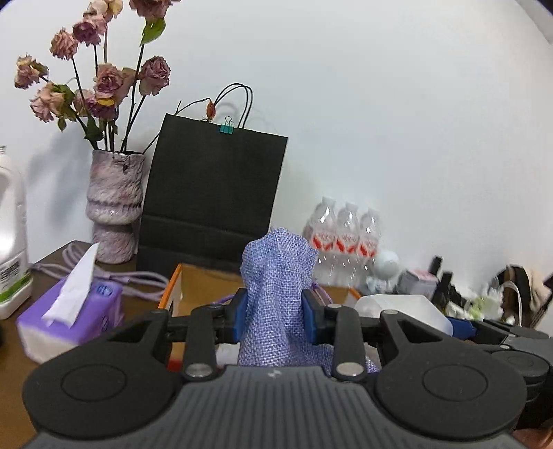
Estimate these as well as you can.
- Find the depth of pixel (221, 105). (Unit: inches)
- around 21.2 inches
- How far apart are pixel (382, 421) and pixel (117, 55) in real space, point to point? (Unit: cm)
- around 77.3 centimetres
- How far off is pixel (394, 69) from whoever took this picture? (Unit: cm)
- around 56.2 centimetres
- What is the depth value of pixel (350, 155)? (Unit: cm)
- around 61.0 centimetres
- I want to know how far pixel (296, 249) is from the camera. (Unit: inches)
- around 6.1 inches
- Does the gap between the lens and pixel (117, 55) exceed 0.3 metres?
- yes
